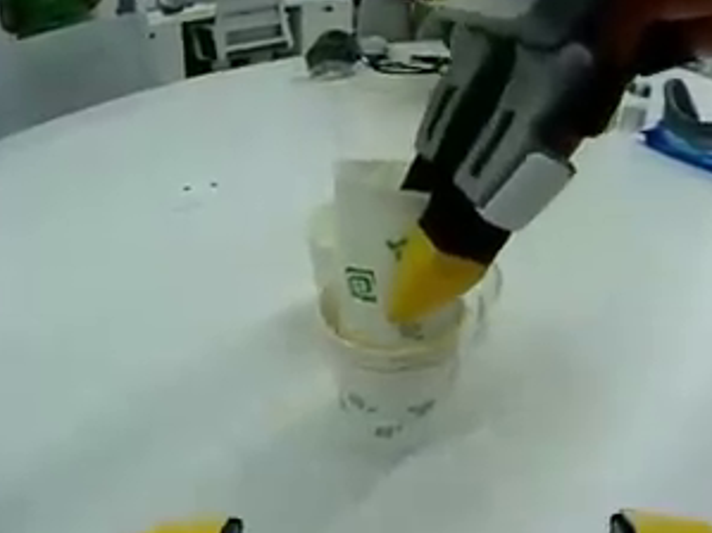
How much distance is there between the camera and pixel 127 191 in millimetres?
580

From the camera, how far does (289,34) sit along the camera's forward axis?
9.279 ft

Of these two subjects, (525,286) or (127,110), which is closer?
(525,286)

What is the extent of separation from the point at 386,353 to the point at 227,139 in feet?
1.841

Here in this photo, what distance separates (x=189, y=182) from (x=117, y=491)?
412mm

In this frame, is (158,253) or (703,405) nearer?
(703,405)

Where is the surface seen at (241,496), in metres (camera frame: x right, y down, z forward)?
(-0.068, 0.128, 0.260)

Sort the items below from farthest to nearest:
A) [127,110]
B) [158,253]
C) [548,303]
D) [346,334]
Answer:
[127,110] → [158,253] → [548,303] → [346,334]

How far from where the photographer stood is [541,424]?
0.294m

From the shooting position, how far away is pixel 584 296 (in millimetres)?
401

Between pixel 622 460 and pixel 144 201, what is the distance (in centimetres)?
54.6

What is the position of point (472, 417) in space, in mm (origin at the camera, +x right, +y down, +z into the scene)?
(73, 96, 303)

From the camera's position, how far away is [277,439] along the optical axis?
0.964 feet

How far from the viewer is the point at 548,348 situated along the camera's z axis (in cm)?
35.1

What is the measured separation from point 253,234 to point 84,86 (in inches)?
29.28

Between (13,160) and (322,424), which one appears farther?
(13,160)

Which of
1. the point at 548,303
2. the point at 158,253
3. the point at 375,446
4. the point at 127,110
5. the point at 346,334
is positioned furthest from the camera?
the point at 127,110

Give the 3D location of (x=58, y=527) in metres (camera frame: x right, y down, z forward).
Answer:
(-0.186, 0.150, 0.233)

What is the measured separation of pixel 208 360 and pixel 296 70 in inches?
34.89

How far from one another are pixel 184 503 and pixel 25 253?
0.381m

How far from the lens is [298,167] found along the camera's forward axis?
2.013 ft

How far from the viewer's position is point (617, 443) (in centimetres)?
27.5

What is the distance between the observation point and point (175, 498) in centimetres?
25.6
